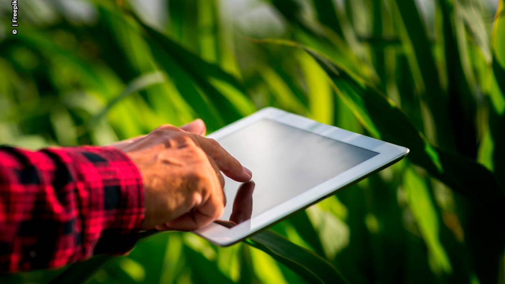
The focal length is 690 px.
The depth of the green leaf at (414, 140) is 72.2 cm.
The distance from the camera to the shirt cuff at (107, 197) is 59.8 cm.
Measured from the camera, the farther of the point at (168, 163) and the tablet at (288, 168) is the tablet at (288, 168).
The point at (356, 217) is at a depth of 94.6 cm.
